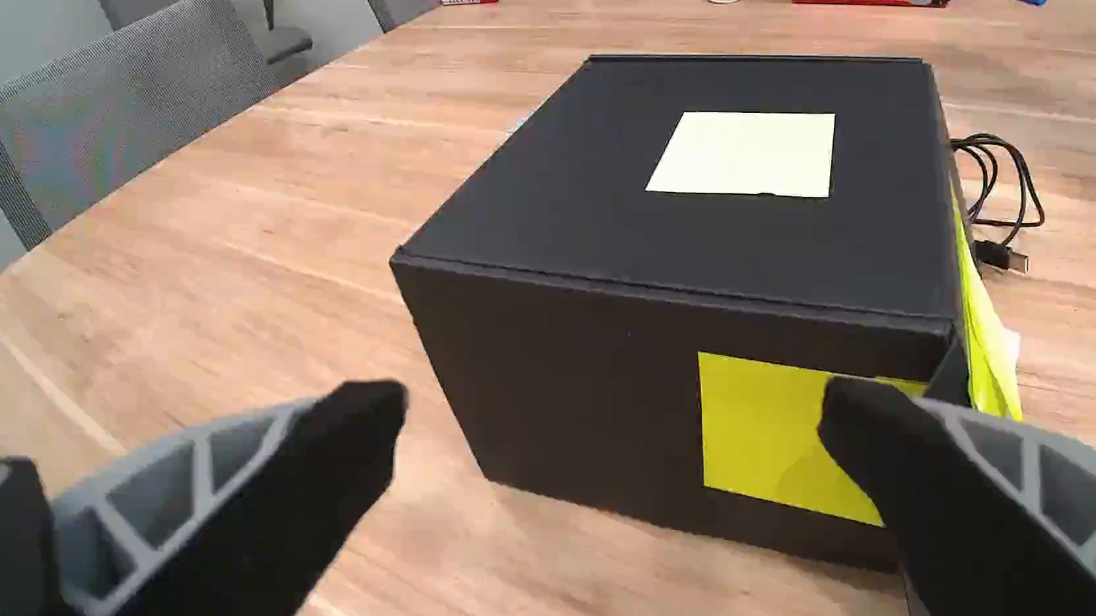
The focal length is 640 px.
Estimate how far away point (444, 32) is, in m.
1.113
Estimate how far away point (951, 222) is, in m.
0.232
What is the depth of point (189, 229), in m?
0.631
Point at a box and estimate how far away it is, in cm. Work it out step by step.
Pixel: (637, 348)
Opposite edges: (409, 307), (962, 315)
Span in the image = sqrt((962 - 409)^2 + (315 - 307)^2) = 553 px
Real span ≈ 20.7 cm
Depth = focal length * real span / span in the image = 640 * 20.7 / 553 = 24.0 cm
